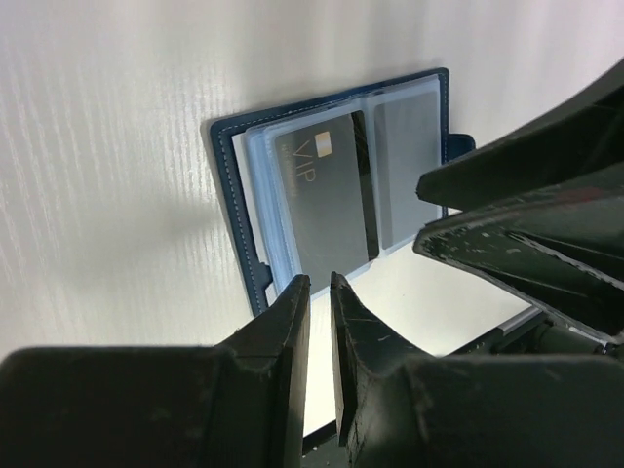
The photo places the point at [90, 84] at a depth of 129 mm.
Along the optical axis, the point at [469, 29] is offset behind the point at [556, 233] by 105 mm.
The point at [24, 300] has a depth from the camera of 136 mm.
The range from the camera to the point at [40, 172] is 128 mm.
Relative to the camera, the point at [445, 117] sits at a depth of 242 mm.
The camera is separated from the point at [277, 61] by 168 mm.
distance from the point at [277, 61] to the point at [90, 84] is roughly 76 mm
